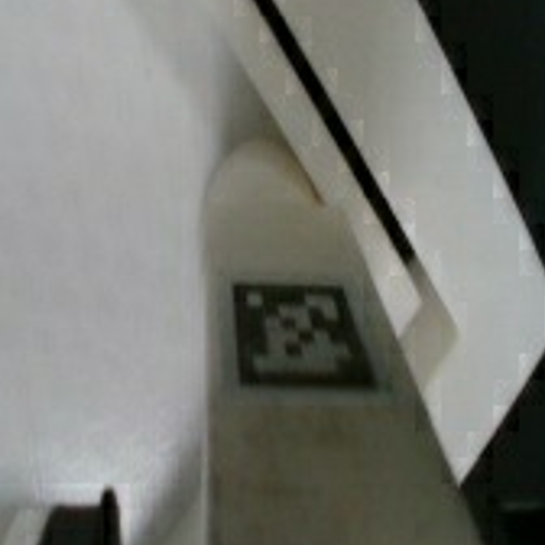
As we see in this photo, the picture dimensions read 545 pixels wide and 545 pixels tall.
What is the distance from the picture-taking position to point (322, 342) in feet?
0.257

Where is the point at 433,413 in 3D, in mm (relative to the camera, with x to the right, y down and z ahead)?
(39, 19, 125)

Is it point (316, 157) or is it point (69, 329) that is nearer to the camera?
point (316, 157)

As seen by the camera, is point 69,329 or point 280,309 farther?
point 69,329

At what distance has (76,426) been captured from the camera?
14.2 centimetres

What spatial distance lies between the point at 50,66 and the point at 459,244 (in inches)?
3.85

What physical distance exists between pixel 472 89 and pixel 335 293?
0.072 metres

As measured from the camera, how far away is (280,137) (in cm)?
13.1

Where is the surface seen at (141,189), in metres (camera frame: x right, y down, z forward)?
(-0.034, -0.012, 0.130)

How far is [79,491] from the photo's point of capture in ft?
0.481

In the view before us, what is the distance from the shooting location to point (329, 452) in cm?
6.3

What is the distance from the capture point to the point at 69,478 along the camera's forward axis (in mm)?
145

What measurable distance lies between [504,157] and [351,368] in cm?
9.1

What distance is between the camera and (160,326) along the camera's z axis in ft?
0.455

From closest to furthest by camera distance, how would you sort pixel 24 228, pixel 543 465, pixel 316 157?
pixel 316 157 → pixel 24 228 → pixel 543 465

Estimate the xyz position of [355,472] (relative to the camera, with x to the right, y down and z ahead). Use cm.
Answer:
(1.0, 1.3, 6.2)

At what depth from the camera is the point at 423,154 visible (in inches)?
4.29

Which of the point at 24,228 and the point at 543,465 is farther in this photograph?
the point at 543,465

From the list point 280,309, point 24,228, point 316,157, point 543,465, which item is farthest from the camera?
point 543,465

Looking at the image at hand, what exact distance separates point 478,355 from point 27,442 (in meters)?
0.119

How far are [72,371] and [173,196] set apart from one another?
3.9 centimetres

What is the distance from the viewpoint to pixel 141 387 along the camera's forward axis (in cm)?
14.2
